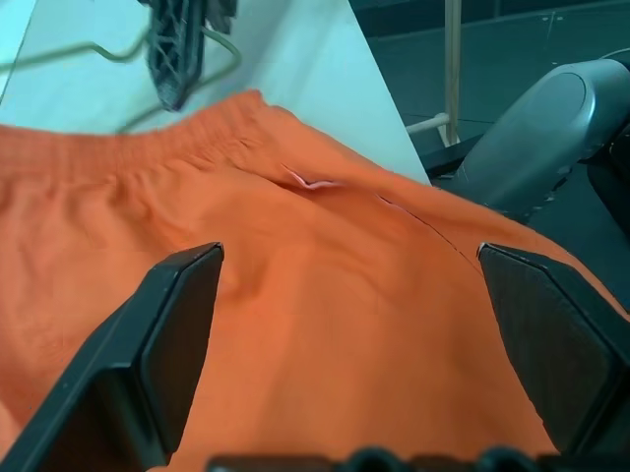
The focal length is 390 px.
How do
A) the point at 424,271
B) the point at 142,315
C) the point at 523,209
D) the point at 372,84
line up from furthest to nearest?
the point at 523,209, the point at 372,84, the point at 424,271, the point at 142,315

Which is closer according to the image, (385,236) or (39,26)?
(385,236)

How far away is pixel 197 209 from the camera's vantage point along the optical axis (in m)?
0.217

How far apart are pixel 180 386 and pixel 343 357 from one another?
106mm

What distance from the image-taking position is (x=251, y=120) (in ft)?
0.794

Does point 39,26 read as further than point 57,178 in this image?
Yes

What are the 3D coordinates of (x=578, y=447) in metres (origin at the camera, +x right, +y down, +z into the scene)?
(0.046, 0.036, 0.065)

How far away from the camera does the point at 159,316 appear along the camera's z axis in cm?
6.7

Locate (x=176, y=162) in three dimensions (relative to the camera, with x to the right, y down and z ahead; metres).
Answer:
(-0.081, -0.045, 0.235)

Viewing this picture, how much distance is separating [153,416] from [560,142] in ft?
1.261

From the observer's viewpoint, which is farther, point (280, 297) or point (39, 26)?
point (39, 26)

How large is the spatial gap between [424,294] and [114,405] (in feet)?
0.463

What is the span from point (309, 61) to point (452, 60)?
65.3 centimetres

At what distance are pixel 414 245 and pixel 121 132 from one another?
0.253 m

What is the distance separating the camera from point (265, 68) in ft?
1.000

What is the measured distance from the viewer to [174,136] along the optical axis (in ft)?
0.795

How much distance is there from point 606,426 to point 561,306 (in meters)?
0.020

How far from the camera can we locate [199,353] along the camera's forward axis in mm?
84

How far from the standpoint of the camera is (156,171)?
0.766 feet

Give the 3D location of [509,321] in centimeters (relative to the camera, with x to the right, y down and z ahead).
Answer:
(4.6, 2.0, 9.0)

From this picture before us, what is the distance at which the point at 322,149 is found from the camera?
0.214m

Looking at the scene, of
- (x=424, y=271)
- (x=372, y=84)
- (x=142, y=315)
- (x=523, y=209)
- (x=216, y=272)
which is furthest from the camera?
(x=523, y=209)

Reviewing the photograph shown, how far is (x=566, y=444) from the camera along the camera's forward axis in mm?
68
